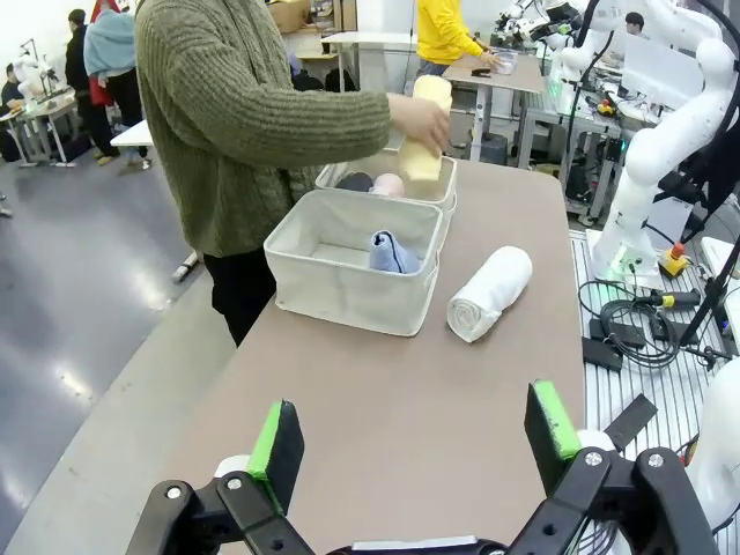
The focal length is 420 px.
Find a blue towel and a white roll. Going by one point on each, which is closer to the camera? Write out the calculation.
Blue towel: pixel (389, 257), depth ≈ 64.4 cm
White roll: pixel (500, 282), depth ≈ 71.3 cm
Comparison: 64.4 < 71.3
Answer: blue towel
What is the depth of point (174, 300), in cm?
210.1
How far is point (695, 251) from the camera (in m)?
2.35
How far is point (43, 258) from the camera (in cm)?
246.2
